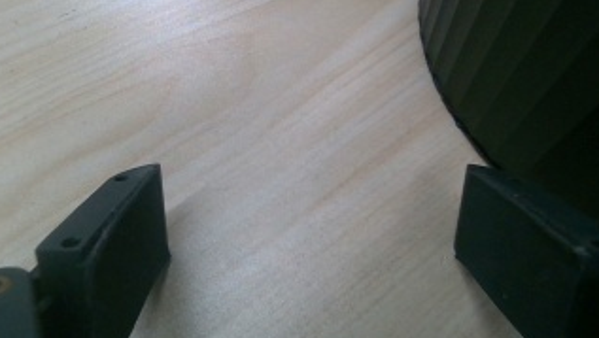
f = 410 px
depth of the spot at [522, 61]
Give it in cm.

9.8 centimetres

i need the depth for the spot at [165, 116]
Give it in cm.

12.4 centimetres

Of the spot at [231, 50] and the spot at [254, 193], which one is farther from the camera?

the spot at [231, 50]

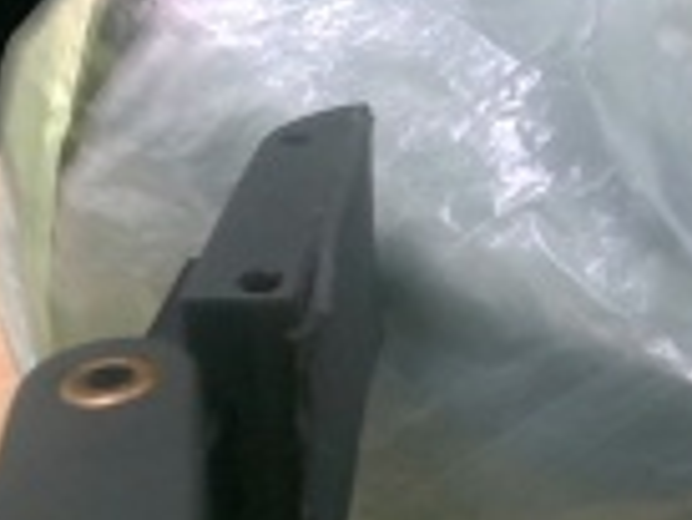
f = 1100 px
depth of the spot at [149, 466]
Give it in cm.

6.4 centimetres

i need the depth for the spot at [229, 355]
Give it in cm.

7.6 centimetres

